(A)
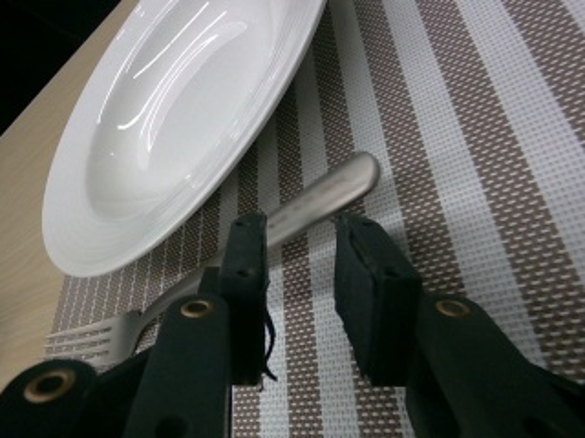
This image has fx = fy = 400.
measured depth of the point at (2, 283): 33.9 centimetres
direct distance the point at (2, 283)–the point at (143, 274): 23.5 centimetres
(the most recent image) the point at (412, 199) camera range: 12.0 centimetres
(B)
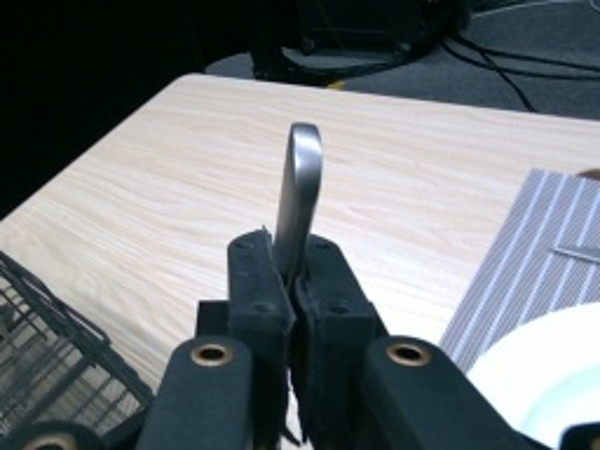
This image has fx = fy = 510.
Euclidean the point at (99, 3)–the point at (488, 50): 122.1 centimetres
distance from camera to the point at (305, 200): 8.3 centimetres
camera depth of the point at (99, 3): 113.4 centimetres
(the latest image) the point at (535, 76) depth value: 157.9 centimetres
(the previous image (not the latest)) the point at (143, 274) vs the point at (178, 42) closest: the point at (143, 274)
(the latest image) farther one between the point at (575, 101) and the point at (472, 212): the point at (575, 101)
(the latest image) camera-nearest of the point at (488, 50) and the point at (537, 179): the point at (537, 179)
